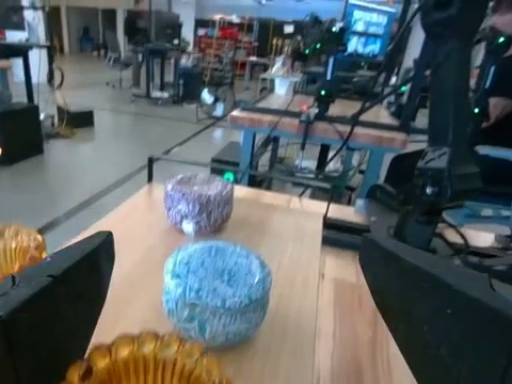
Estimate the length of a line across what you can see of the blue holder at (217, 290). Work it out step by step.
Actual size ≈ 5.9 cm
Edge pixels: (162, 286), (267, 300)
Size in the image = √((267 - 162)² + (300 - 286)²) = 106 px
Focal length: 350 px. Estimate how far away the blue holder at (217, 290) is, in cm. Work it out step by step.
Depth = focal length × actual size / size in the image = 350 × 5.9 / 106 = 19.5 cm
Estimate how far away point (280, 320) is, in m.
0.22
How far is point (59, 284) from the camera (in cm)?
7.4
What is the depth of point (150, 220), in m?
0.33
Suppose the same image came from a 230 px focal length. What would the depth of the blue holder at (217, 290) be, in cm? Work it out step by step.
Depth = focal length × actual size / size in the image = 230 × 5.9 / 106 = 12.8 cm
